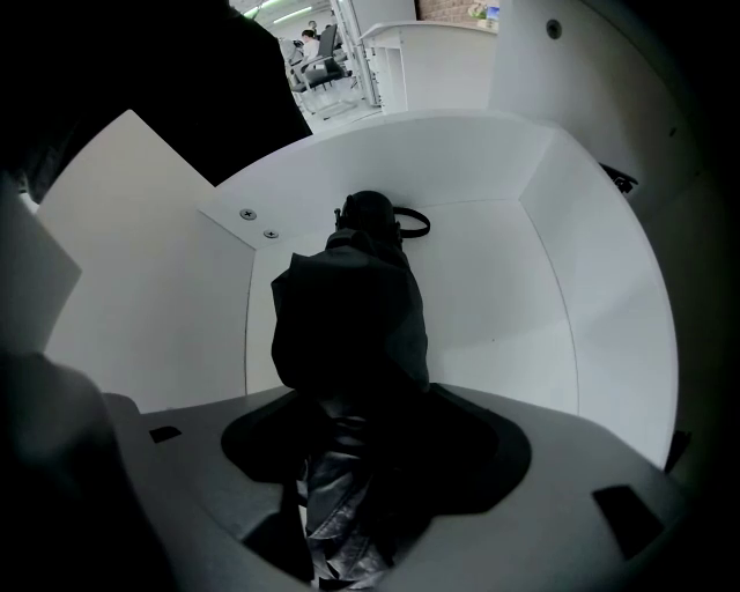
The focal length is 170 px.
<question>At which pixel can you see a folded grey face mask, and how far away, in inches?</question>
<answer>Not found.</answer>
<question>Looking at this photo, what's the depth of the spot at pixel (264, 376)? Measure in inches. Leave out the unit.</question>
<answer>5.2</answer>
<question>Point to the drawer.</question>
<answer>(522, 302)</answer>
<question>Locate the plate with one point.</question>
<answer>Can't see any plate.</answer>
<question>The spot at pixel (302, 248) — depth? Measure in inches. Leave out the unit.</question>
<answer>6.1</answer>
